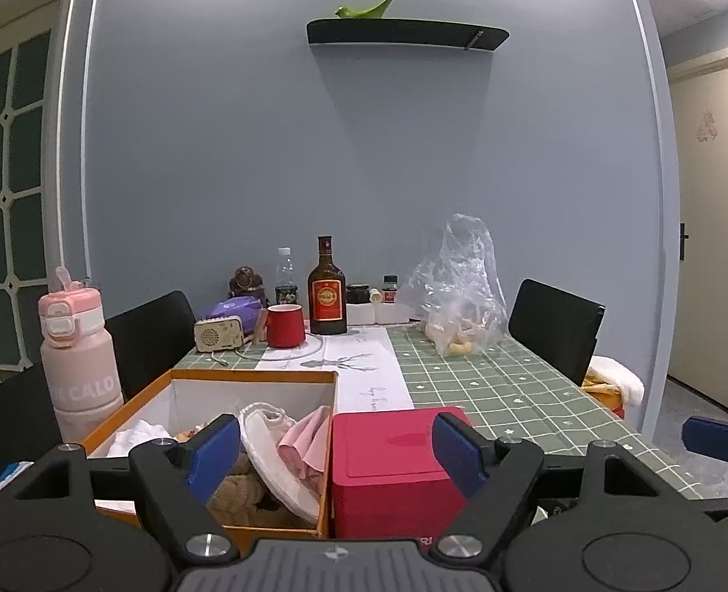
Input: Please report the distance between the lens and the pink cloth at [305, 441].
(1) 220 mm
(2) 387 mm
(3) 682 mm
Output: (2)
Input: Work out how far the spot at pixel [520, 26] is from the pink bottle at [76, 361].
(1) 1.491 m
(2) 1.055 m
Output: (1)
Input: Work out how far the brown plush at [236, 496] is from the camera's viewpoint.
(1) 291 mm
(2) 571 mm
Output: (1)
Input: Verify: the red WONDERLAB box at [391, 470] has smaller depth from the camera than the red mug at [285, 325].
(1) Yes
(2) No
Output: (1)
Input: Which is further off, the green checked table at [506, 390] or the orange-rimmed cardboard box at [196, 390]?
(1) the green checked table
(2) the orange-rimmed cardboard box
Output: (1)
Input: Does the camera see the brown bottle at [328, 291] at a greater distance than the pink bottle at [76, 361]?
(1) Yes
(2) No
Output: (1)
